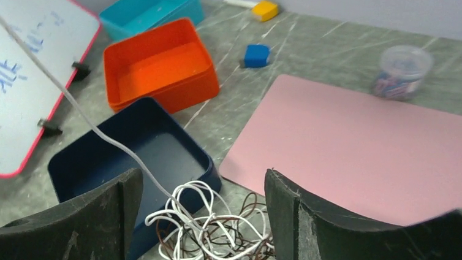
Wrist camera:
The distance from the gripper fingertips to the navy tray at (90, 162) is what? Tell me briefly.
32.8 centimetres, roughly.
